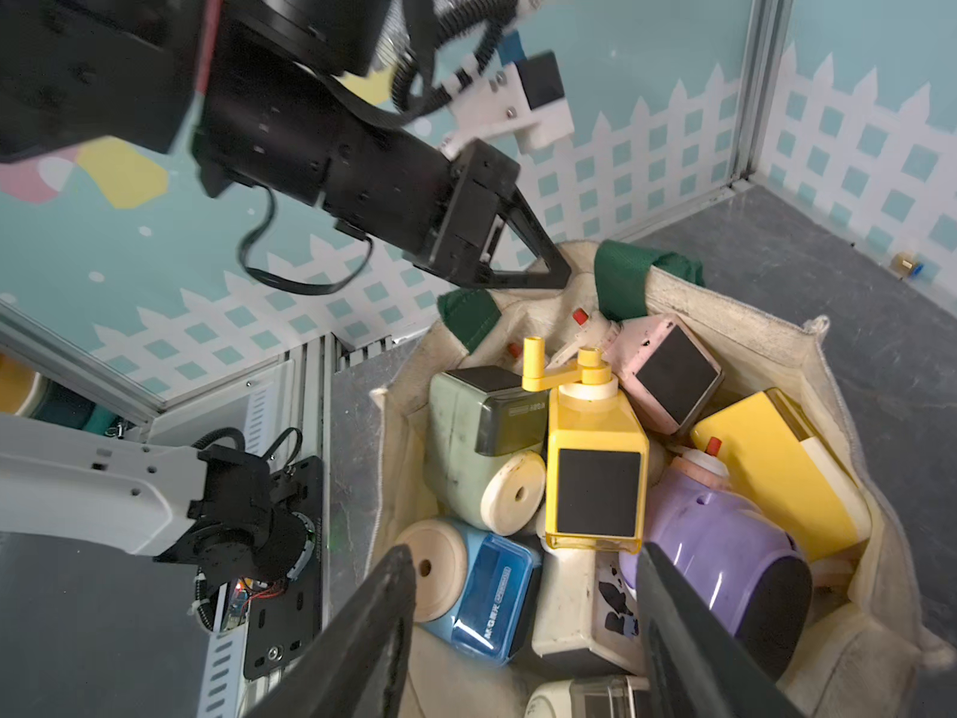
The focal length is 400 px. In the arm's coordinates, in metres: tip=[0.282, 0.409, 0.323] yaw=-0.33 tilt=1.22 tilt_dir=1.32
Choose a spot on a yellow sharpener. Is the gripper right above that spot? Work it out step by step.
Yellow sharpener: at (597, 459)
Where the gripper would land: (587, 671)
Gap right in the image ≈ 0.017 m
Gap up in the image ≈ 0.066 m
Image right, in the arm's axes = (cos(yaw), sin(yaw)) = (cos(-0.33), sin(-0.33)) = (0.946, -0.324)
Image up, in the arm's axes = (-sin(yaw), cos(yaw)) = (0.324, 0.946)
Move = gap right × image right + gap up × image up = 0.017 × (0.946, -0.324) + 0.066 × (0.324, 0.946) = (0.037, 0.057) m
New position = tip + move = (0.282, 0.409) + (0.037, 0.057) = (0.319, 0.466) m
Length of the move = √(0.037² + 0.057²) = 0.068 m
Lined up (within 0.02 m)? 0.068 ≥ 0.02, so no
